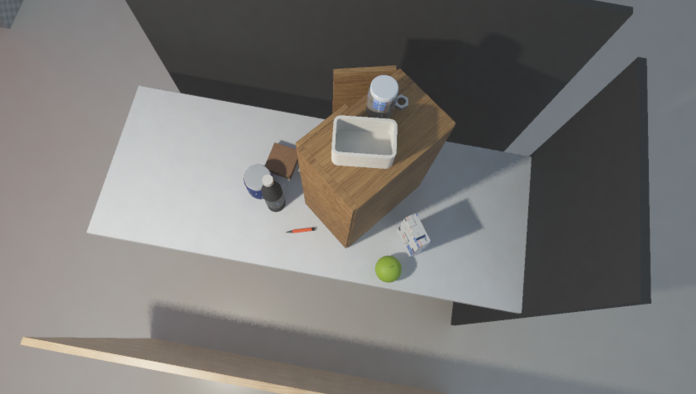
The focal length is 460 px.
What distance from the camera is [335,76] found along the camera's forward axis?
115.5 cm

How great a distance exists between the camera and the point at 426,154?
1.135 m

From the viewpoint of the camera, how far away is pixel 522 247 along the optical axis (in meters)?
1.497

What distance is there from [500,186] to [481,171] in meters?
0.079

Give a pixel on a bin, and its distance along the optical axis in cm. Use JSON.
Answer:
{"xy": [364, 141], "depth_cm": 108.9}

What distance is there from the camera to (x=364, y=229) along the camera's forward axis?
141.9cm

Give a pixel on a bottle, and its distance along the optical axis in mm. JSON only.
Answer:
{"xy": [273, 194], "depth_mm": 1345}

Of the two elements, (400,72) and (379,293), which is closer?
(400,72)

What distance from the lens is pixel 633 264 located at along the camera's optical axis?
36.52 inches

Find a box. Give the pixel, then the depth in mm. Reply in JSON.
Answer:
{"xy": [282, 160], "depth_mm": 1516}

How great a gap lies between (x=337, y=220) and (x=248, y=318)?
1.183 meters

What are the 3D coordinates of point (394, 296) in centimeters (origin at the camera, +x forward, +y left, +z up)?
(228.5, -23.0, -49.0)

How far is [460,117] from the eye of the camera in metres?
1.767

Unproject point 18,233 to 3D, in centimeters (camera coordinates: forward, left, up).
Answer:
(230.0, 162.8, -17.8)

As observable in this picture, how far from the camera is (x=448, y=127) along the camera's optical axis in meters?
1.113

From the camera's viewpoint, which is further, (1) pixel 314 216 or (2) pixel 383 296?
(2) pixel 383 296

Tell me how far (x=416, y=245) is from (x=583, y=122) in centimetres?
56.1

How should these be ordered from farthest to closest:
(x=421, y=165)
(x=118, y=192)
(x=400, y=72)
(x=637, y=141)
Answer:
(x=118, y=192) → (x=421, y=165) → (x=400, y=72) → (x=637, y=141)

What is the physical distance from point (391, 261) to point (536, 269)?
43.2 centimetres

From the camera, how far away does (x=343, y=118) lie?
40.89 inches
